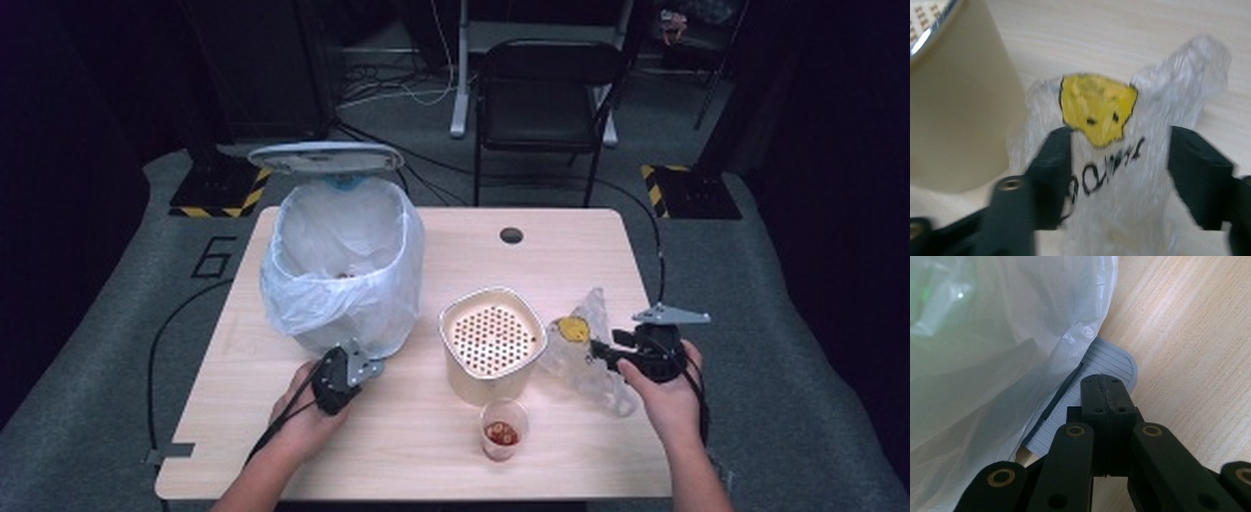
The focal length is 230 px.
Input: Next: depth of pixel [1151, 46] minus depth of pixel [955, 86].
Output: 133 millimetres.
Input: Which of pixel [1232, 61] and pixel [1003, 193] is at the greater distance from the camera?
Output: Pixel [1232, 61].
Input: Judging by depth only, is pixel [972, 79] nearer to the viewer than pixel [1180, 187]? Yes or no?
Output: No.
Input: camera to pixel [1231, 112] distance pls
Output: 208 millimetres.
